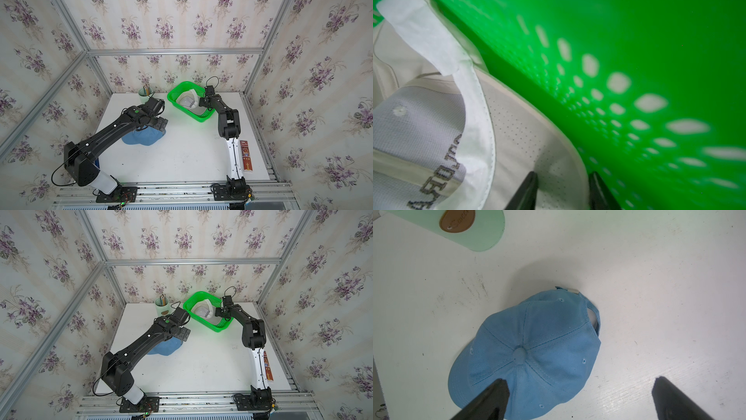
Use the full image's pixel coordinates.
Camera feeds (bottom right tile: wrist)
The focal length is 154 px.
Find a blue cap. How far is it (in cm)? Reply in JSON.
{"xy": [528, 352], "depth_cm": 17.2}
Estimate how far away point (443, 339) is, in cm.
31.7
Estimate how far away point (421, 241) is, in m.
0.338
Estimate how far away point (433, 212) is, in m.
0.202
